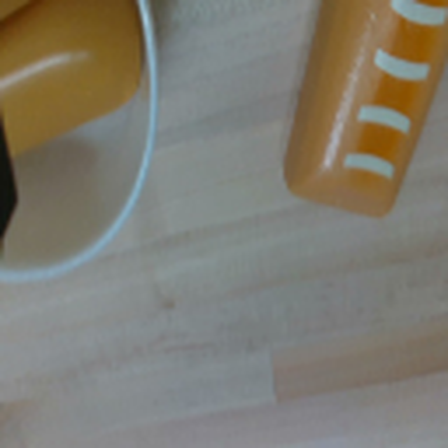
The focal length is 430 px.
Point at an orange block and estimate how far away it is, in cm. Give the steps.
Position in the image: (369, 96)
Endpoints: (306, 84), (425, 112)
Size in the image = sqrt((425 - 306)^2 + (112 - 84)^2) = 122 px
Actual size: about 4.4 cm
Depth = focal length * actual size / size in the image = 430 * 4.4 / 122 = 15.5 cm
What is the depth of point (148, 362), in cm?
25.4
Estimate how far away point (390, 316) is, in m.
0.242
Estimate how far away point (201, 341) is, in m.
0.247
